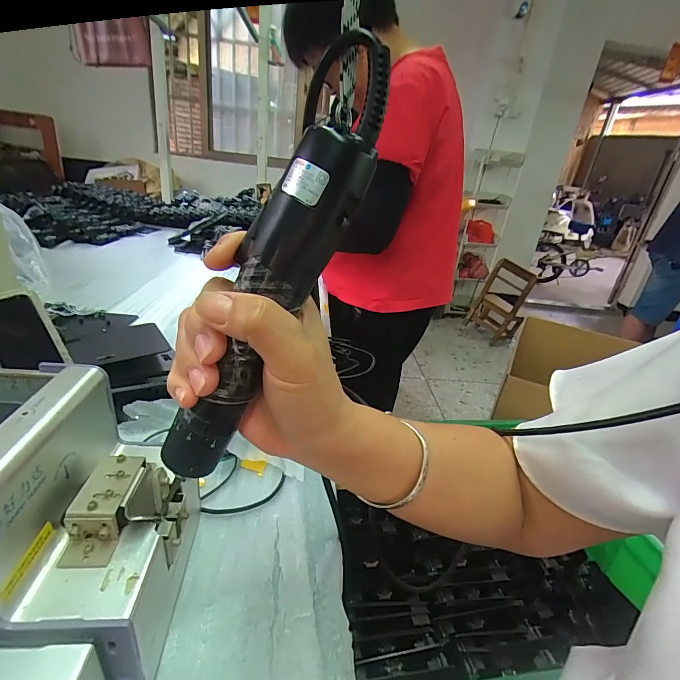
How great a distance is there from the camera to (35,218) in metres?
1.090

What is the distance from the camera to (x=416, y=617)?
0.520 m

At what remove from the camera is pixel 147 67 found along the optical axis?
1.971 metres

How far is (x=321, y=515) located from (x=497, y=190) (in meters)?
2.678

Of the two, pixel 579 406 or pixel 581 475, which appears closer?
pixel 581 475

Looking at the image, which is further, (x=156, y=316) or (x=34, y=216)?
(x=34, y=216)

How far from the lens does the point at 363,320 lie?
0.859 meters

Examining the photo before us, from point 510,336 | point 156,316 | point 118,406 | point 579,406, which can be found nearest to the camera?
point 579,406

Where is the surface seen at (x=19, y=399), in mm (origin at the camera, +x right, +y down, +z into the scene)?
(-214, 40, 251)

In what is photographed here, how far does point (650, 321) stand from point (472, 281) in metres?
1.078

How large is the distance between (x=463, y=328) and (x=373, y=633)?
2386 millimetres

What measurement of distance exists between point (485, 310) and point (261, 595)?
2726 mm

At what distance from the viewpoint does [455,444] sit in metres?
0.283

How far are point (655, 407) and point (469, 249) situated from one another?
2.745 metres

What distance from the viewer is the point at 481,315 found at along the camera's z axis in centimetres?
273.2

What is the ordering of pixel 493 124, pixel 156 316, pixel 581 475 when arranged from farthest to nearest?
pixel 493 124, pixel 156 316, pixel 581 475

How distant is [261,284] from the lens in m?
0.182

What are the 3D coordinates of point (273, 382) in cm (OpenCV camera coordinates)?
(-3.3, 2.1, 18.6)

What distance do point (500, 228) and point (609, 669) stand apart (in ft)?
8.690

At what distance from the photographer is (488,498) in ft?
0.920

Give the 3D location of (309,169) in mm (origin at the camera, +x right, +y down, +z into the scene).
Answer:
(-14, -77, 170)

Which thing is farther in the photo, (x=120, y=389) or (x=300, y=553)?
(x=120, y=389)

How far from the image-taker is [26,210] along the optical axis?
1.072 meters
